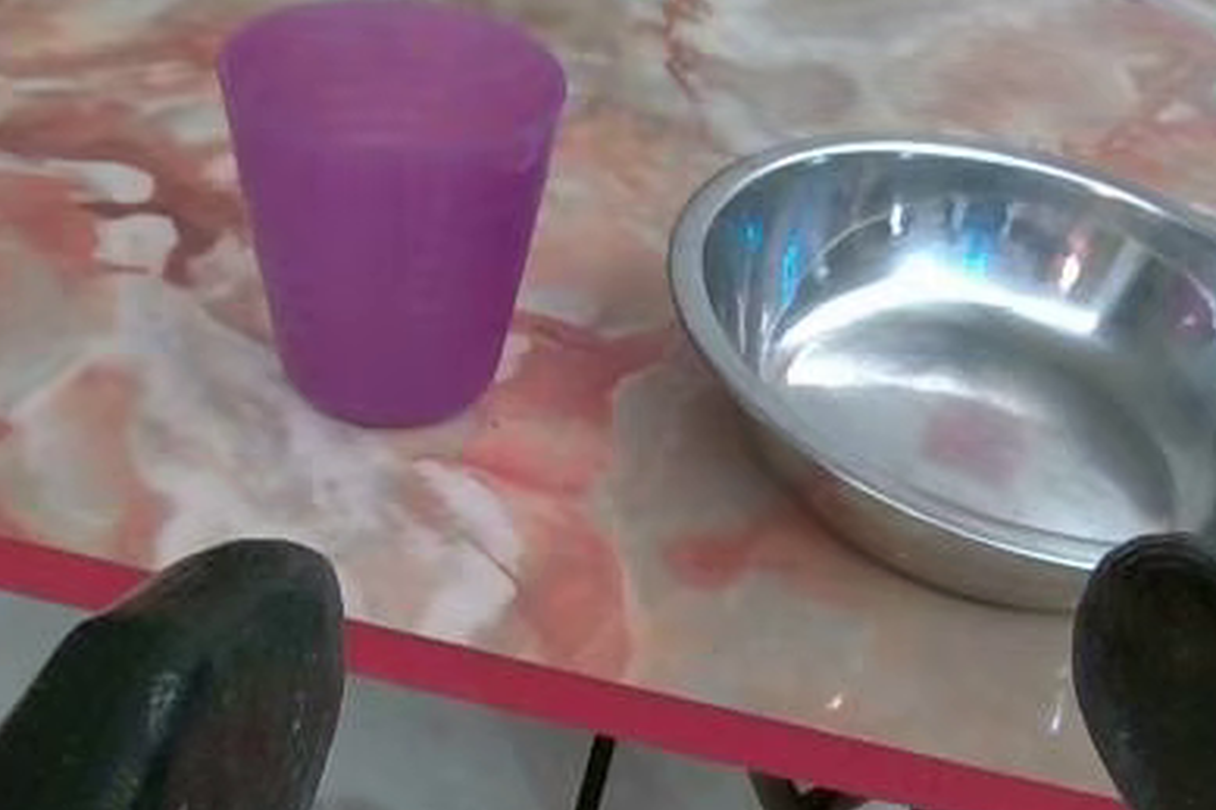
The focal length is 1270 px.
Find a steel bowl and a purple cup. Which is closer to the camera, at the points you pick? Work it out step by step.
Steel bowl: pixel (1011, 364), depth ≈ 34.6 cm
Purple cup: pixel (407, 301), depth ≈ 27.4 cm
Depths: 27.4 < 34.6
Answer: purple cup
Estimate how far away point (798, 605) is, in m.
0.28
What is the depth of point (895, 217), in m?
0.35
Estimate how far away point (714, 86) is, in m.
0.47
